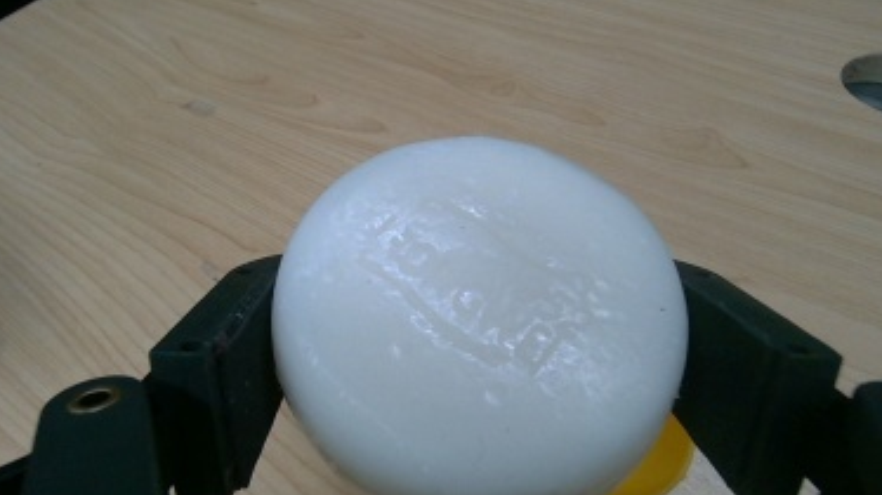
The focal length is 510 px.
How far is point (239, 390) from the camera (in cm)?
7.3
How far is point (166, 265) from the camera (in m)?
0.238
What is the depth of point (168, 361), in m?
0.066
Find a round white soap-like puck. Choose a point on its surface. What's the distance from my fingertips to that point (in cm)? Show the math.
Where the fingertips would meet: at (464, 300), depth: about 11.2 cm
Round white soap-like puck: at (482, 324), depth: about 7.2 cm
Forward = object depth - fingertip depth = 7.2 - 11.2 = -4.0 cm
Right of the fingertips: about -0.1 cm
Down from the fingertips: about 0.1 cm
Straight-line distance = sqrt(forward^2 + right^2 + down^2) = sqrt((-4.0)^2 + (-0.1)^2 + 0.1^2) = 4.0 cm
